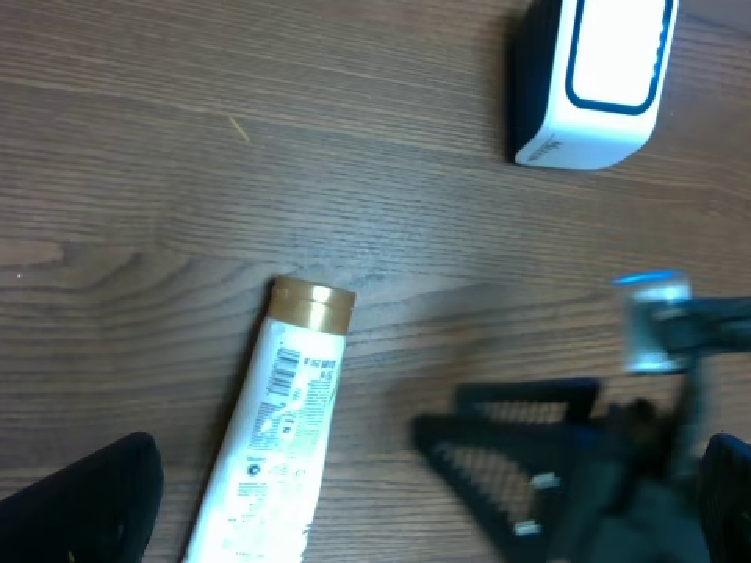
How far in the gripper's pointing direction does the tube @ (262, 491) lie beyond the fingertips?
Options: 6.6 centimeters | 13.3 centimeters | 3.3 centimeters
13.3 centimeters
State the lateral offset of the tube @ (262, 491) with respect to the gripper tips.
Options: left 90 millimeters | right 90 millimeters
left 90 millimeters
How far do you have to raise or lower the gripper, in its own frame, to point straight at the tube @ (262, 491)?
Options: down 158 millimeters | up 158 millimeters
down 158 millimeters
